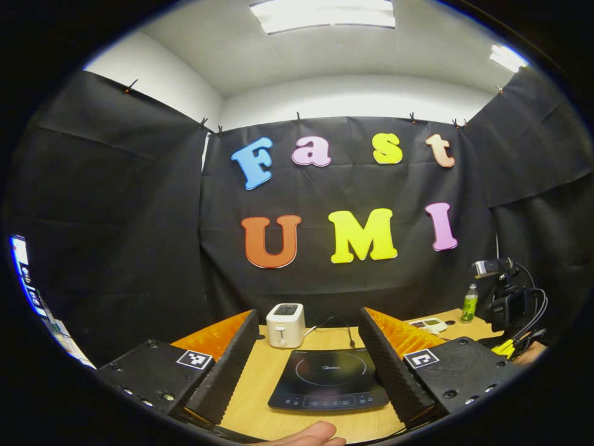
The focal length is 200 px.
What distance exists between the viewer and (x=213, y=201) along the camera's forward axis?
108.5 cm

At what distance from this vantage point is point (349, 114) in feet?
4.081

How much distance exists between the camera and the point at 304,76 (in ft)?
6.152

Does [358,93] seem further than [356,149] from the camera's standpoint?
Yes

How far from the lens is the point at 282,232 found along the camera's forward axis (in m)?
1.013

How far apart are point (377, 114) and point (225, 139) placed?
3.811 ft

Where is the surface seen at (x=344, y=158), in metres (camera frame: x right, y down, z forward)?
(0.276, -0.429, 1.082)

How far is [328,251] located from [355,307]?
0.356 metres

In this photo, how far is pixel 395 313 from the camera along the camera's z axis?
32.41 inches

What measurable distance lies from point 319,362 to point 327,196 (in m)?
0.874

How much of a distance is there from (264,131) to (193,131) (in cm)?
49.7

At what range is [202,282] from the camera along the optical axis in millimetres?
930

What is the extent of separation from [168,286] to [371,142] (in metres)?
1.443

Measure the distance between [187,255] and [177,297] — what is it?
250mm

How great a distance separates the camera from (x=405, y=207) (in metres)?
0.957

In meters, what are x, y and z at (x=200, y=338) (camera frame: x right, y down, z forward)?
(-0.061, 0.079, 0.091)

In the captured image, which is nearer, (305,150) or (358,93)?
(305,150)

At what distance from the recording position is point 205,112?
5.873 feet

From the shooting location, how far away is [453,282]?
2.518 ft

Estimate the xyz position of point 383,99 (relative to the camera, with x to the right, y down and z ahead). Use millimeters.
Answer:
(808, -1373, 1425)

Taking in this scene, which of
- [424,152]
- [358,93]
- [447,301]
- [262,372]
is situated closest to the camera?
[262,372]

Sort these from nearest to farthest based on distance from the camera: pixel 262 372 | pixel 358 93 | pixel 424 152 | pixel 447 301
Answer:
1. pixel 262 372
2. pixel 447 301
3. pixel 424 152
4. pixel 358 93
